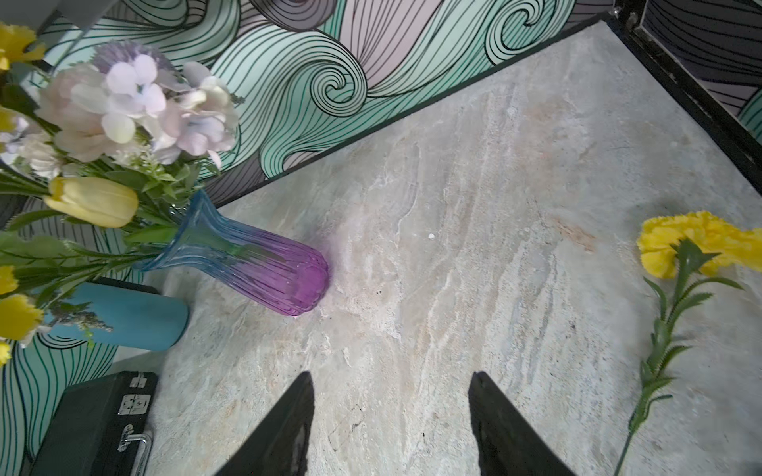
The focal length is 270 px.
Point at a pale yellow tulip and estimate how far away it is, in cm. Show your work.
Location: (93, 202)
Edges: (84, 220), (100, 178)
Span in pixels = √((100 − 84)² + (220 − 178)²) = 45 px
Physical span ≈ 3.0 cm
Distance = focal length × physical span ÷ span in pixels = 270 × 3.0 ÷ 45 = 18.0 cm
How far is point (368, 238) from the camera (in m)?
0.446
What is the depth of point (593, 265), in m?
0.294
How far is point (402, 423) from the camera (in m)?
0.310
